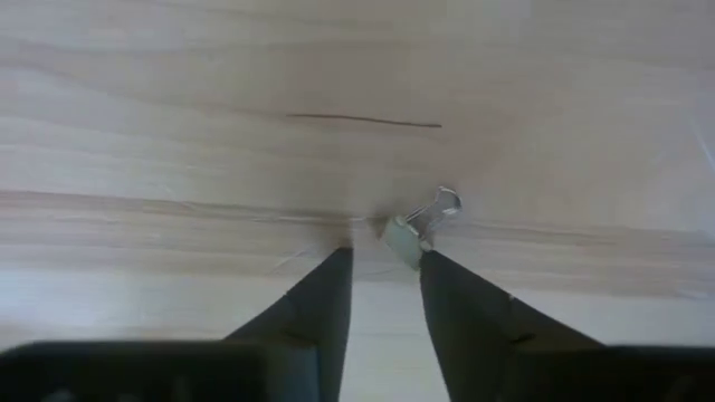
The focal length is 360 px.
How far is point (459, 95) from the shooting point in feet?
0.27

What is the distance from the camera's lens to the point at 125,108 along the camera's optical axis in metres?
0.08

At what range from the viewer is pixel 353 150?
85mm

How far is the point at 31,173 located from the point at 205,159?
0.127 ft

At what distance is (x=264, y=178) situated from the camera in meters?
0.09

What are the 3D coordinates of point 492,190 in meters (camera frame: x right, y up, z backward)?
(0.034, 0.003, -0.092)

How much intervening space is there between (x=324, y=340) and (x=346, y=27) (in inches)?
2.44

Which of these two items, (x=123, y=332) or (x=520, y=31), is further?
(x=123, y=332)

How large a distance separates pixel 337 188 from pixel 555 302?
76mm

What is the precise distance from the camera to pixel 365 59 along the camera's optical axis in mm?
77

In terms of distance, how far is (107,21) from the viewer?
0.07 m

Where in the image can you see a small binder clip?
(419, 223)

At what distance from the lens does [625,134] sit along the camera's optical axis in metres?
0.09

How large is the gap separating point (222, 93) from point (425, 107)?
45 mm

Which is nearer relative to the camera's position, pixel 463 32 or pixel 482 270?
pixel 463 32

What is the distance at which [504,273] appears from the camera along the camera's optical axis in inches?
4.05

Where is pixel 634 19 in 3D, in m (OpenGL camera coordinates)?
(0.060, 0.040, -0.078)
